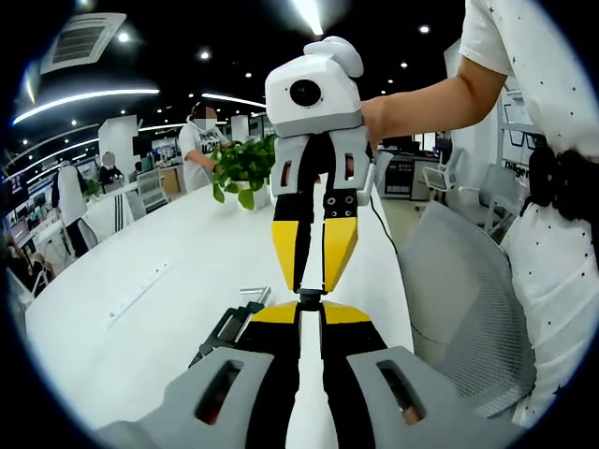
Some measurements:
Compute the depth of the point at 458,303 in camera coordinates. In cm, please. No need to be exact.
It's 21 cm away.

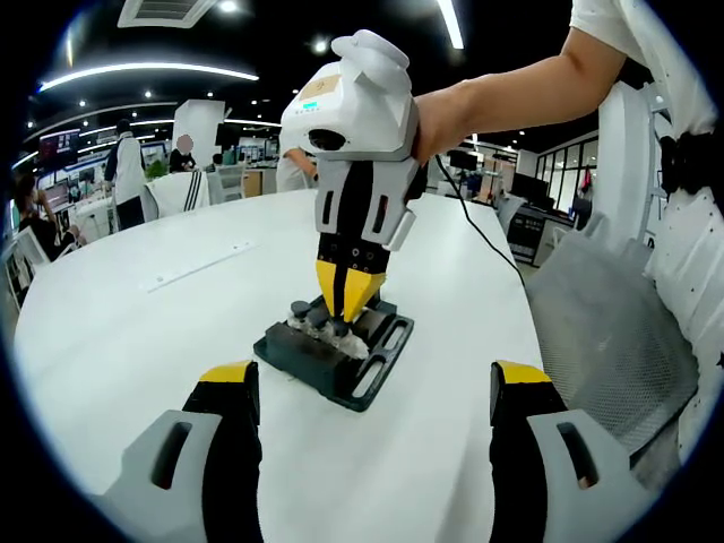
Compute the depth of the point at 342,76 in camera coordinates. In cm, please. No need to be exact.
It's 10 cm away.

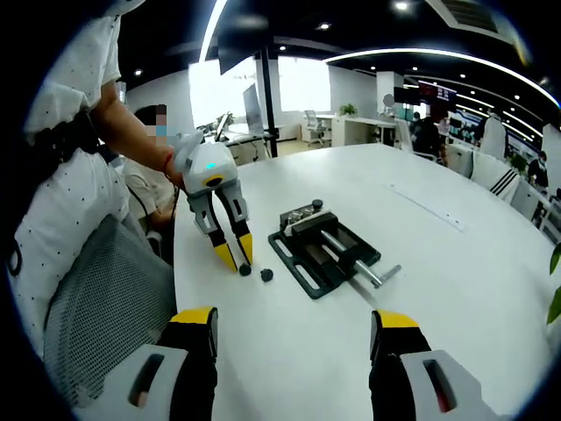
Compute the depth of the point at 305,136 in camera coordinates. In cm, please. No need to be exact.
It's 429 cm away.

